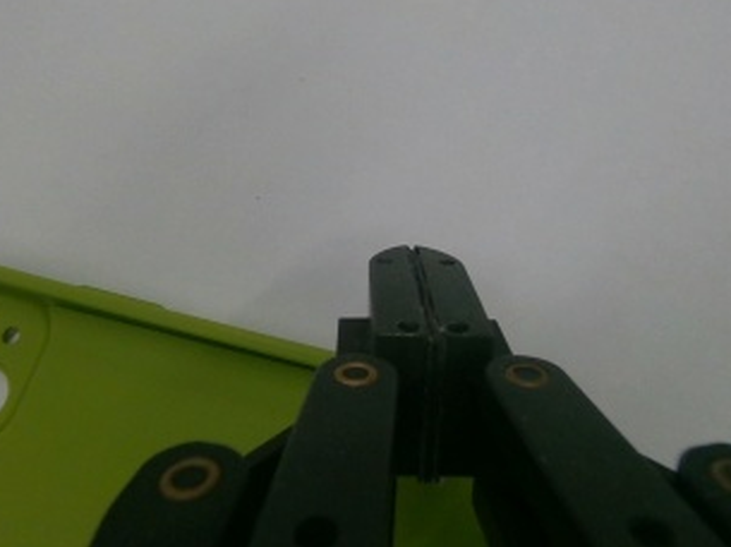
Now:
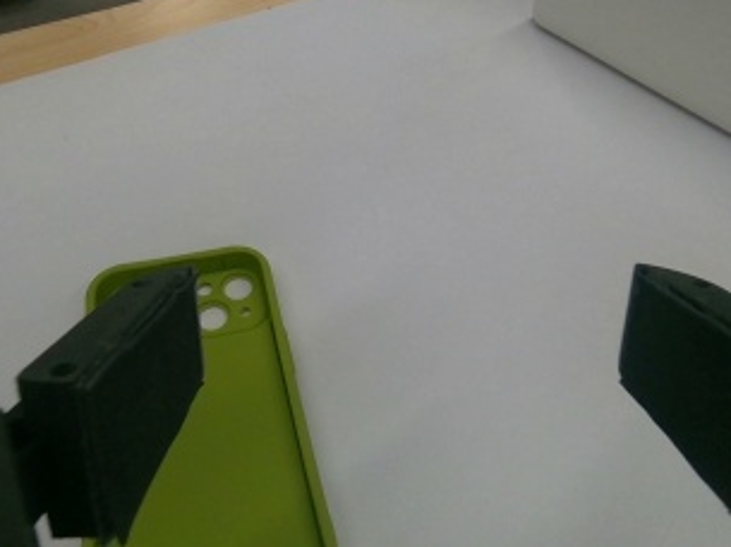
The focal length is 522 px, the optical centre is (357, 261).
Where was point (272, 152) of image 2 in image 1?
[20, 94]
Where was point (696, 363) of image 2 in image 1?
on the gripper
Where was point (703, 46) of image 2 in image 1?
out of view
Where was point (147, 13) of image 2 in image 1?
out of view
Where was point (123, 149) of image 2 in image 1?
out of view
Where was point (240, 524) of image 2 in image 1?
out of view
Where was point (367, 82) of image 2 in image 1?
out of view
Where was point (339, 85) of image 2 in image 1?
out of view
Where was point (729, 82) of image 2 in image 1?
out of view
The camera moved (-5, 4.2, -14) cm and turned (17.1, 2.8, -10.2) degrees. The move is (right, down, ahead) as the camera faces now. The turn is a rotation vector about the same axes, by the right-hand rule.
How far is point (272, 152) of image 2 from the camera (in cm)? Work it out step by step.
In image 1: (20, 94)
Lens distortion: small
With the camera's turn undone = (20, 94) rotated by (-17.1, -2.8, 10.2) degrees = (27, 195)
Disparity in x = 27 - 272 = -245 px
Pixels from centre = 27 - 357 = -330 px
Depth = (focal length * move right - pixels from centre * move ahead) / disparity = (522 * (-5) - (-330) * (-14)) / (-245) = (-2610 - 4620) / (-245) = -7230 / (-245) = 29.5 cm
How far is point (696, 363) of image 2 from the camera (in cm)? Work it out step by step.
In image 1: it moves with the camera, so can't triangulate
Depth by eye: about 7.7 cm
